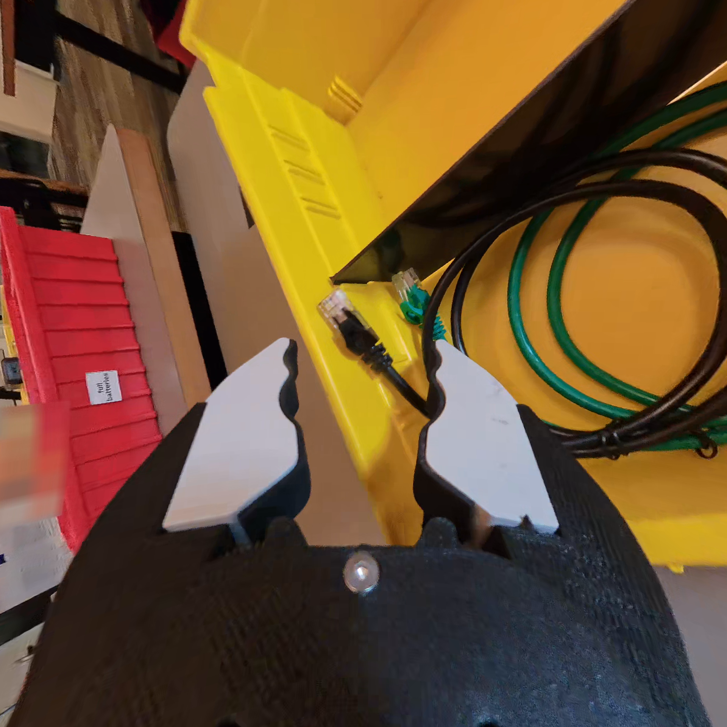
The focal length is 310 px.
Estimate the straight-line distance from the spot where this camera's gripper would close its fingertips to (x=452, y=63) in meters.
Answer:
0.16

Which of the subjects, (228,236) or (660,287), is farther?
(228,236)

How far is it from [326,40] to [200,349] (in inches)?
12.27

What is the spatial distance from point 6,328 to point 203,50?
2.989ft

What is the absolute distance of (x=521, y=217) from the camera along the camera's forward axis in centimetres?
13.1

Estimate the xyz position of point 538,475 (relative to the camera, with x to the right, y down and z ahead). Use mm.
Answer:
(40, 26, 71)

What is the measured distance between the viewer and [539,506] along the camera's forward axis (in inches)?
2.51

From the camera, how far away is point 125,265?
16.00 inches

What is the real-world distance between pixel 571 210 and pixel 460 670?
176mm

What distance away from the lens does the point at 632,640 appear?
0.05 meters

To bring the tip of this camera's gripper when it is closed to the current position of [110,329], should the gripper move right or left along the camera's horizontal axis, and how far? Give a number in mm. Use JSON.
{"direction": "left", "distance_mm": 332}

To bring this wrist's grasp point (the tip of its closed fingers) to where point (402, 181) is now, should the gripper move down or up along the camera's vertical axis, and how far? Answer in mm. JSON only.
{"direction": "up", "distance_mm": 108}

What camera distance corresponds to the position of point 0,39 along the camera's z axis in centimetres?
107.0

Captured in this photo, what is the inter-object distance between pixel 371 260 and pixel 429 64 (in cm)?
13.5

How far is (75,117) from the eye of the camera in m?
3.05

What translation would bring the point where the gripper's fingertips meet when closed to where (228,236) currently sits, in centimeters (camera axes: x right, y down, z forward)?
(-14.9, -13.1, 19.4)

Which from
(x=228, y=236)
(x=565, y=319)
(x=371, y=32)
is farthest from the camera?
(x=228, y=236)

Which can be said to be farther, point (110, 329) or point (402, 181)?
point (110, 329)

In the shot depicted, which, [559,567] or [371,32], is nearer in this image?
[559,567]

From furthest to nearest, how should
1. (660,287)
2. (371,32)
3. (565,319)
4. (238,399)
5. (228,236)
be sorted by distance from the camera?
(228,236) → (371,32) → (565,319) → (660,287) → (238,399)

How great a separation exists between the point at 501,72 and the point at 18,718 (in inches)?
9.81

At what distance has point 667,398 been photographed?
11.6 centimetres

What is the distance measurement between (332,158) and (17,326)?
0.64 m

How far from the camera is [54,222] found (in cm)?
239.2

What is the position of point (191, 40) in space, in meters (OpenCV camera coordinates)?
(-0.085, -0.161, 0.152)

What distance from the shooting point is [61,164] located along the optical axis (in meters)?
3.66

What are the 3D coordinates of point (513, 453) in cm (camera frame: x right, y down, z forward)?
(3.7, 2.2, 7.6)
